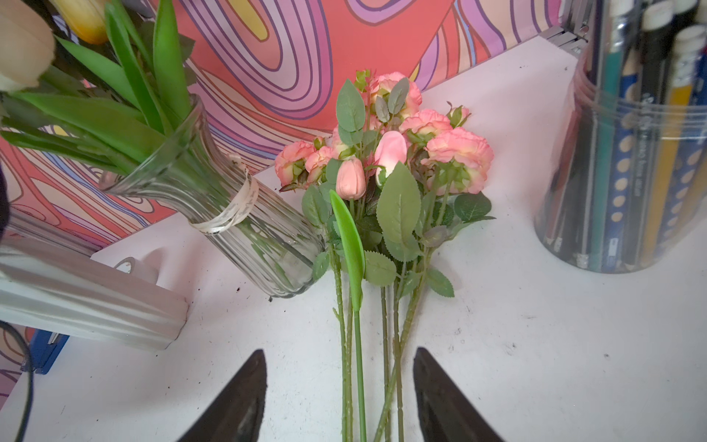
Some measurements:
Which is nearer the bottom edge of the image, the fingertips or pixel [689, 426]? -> Pixel [689, 426].
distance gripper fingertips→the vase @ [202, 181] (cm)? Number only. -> 17.8
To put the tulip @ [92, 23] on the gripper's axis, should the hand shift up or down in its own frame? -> up
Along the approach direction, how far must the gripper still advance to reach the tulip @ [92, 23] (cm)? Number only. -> 13.3
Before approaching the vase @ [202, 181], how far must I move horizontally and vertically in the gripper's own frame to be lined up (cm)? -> 11.6 to the left; 2.3 up
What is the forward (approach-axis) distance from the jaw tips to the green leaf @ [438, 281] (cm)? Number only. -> 13.1
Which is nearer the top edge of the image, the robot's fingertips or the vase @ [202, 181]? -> The vase @ [202, 181].
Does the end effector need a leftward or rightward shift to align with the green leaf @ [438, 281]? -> right
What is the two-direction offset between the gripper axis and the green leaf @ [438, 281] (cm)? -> 9.4 to the right; 7.1 down
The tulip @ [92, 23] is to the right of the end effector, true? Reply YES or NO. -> NO.
